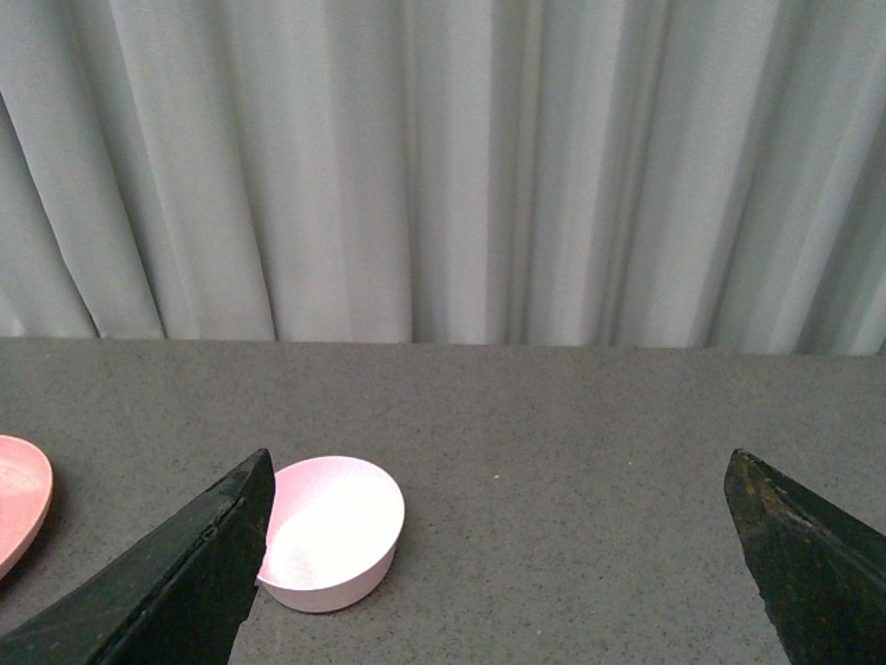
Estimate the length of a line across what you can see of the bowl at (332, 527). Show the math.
True size ~ 11.9 cm
Opposite edges: (318, 612), (347, 458)
Size in the image = sqrt((347 - 318)**2 + (612 - 458)**2) = 157 px
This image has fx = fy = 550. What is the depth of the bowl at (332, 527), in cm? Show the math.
Distance from the camera = focal length * true size / size in the image = 550 * 11.9 / 157 = 41.7 cm
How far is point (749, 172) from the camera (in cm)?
59.6
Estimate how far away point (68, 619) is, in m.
0.061
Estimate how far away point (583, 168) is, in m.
0.597
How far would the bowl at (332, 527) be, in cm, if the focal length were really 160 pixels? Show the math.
Distance from the camera = focal length * true size / size in the image = 160 * 11.9 / 157 = 12.1 cm
